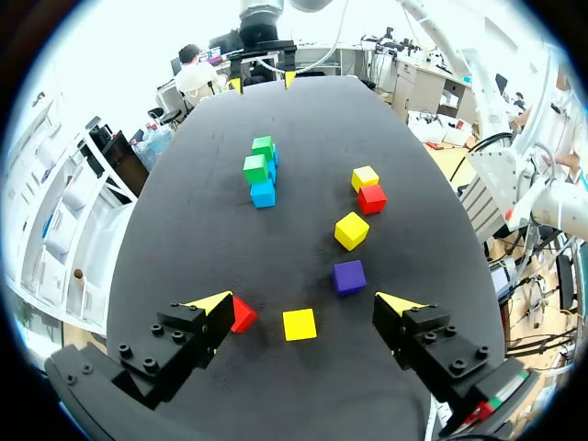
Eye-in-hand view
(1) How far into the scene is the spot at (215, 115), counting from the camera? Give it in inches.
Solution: 20.2
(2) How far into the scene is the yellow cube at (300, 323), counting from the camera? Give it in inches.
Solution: 6.8
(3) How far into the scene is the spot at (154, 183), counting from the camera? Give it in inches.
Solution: 14.1
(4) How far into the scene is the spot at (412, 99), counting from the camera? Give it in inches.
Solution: 56.1
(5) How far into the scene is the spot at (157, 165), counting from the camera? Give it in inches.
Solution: 15.7
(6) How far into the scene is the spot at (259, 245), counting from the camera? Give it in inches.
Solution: 10.0
